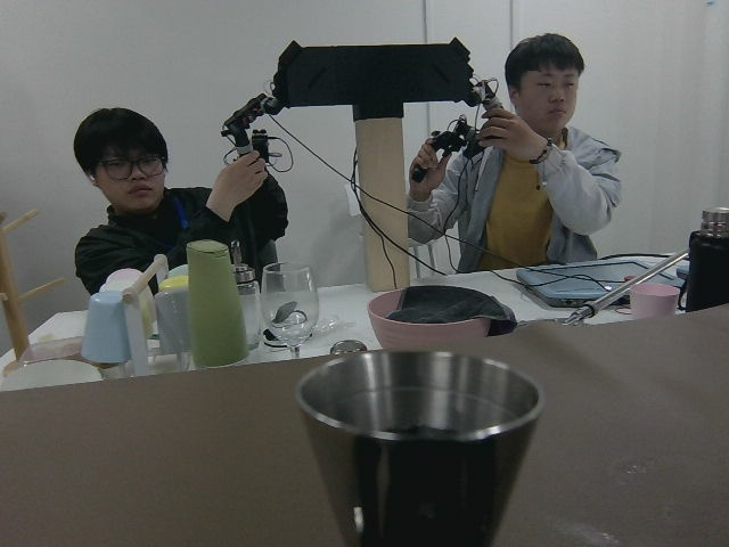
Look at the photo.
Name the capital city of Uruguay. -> Montevideo
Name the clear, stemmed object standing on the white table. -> It is a wine glass.
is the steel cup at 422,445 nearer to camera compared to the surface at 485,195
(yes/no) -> Yes
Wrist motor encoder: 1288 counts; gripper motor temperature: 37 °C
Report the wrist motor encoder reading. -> 1288 counts
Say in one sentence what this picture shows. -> Two people hold wired handheld devices behind a white table of cups and other household items, with a shiny metal cup in the foreground.
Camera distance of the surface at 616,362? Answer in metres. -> Approx. 0.57 m
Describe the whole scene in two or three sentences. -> Two people sit behind a white table in a plain, pale-walled room, each handling a device attached to a black bar on a post. The table holds colourful cups, a glass, a pink bowl with a dark cloth and other items. A metal cup stands close to the camera on a brown surface.
